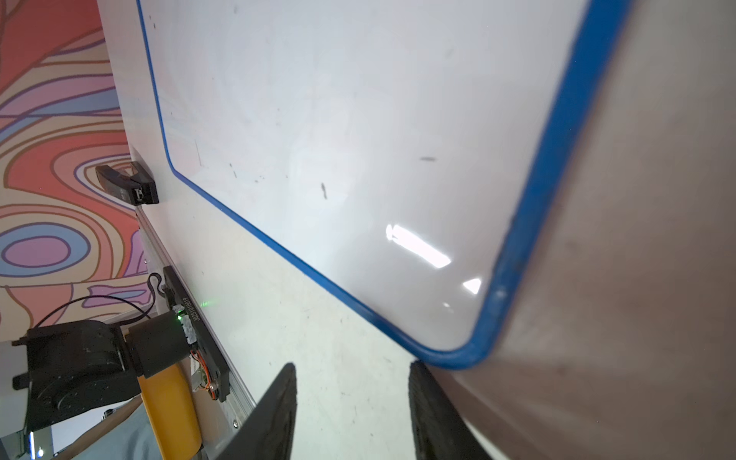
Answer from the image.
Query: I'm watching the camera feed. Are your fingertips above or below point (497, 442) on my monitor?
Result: above
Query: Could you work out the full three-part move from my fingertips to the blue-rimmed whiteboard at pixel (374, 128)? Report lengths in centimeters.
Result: 1 cm right, 8 cm up and 3 cm forward
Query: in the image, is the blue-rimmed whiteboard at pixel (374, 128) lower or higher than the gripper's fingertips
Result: higher
